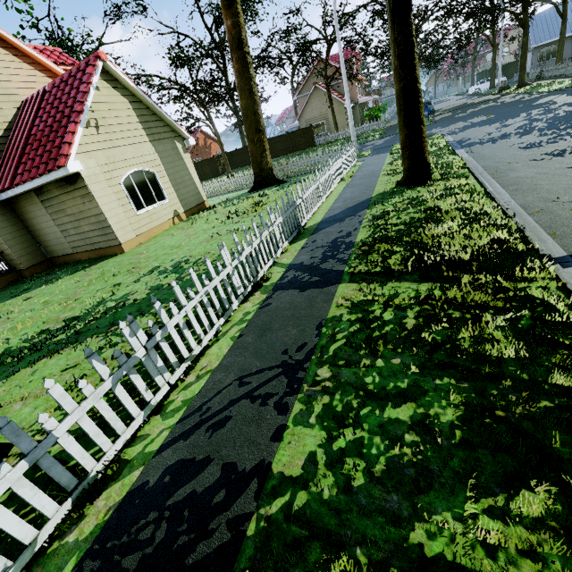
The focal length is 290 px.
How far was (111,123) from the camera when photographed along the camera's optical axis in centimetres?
1096

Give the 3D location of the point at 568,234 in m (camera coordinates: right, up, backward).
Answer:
(4.34, 0.79, -4.39)

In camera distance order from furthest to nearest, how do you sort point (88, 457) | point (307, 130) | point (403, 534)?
point (307, 130), point (88, 457), point (403, 534)

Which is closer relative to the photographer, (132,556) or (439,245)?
(132,556)

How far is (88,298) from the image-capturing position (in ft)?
23.9

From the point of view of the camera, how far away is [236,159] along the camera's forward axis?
126 feet

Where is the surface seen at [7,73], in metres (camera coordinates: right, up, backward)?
(-11.84, 9.03, -12.16)

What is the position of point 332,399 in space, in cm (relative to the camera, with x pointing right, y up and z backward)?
(46, -112, -284)

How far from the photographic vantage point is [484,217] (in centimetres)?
555

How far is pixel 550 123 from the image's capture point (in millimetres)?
11281

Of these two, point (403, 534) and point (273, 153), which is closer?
point (403, 534)

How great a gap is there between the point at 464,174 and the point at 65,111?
13537 millimetres

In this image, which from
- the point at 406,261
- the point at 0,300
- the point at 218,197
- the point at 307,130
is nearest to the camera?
the point at 406,261

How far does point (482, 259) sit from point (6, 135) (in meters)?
17.6

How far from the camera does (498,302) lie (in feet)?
11.2

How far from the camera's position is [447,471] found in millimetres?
2068

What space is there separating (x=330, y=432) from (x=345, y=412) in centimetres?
28

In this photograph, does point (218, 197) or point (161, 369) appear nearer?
point (161, 369)

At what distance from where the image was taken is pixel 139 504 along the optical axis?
2426mm

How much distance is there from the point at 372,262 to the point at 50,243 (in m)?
14.1

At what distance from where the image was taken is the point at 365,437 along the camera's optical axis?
7.96ft

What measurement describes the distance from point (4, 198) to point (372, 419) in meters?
15.4

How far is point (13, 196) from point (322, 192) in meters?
12.2
